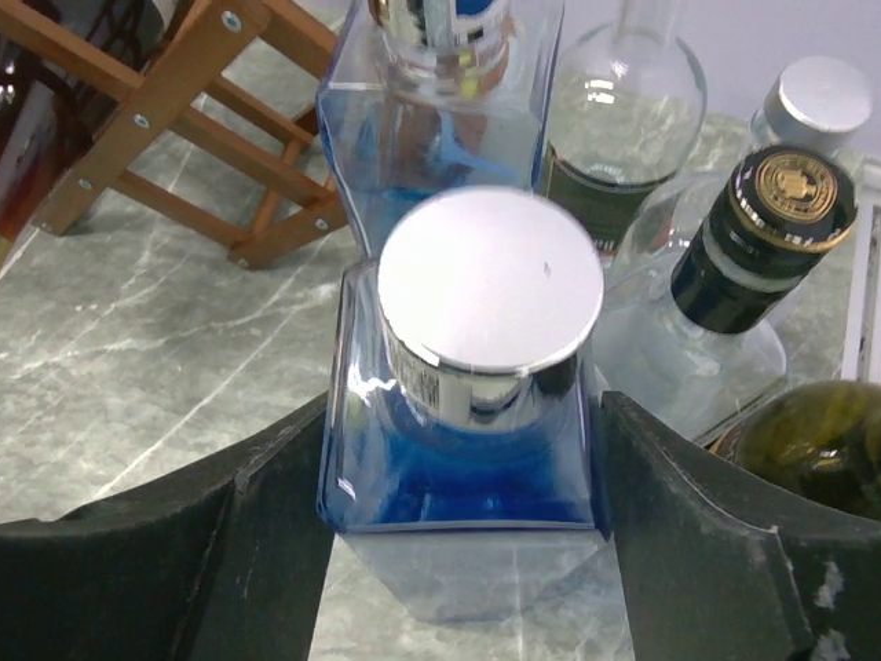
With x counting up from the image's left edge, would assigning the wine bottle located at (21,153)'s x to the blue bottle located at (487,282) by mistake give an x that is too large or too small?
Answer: Too small.
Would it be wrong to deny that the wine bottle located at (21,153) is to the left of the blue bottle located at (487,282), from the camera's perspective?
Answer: Yes.
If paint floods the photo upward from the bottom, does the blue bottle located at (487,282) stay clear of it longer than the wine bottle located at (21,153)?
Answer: No.
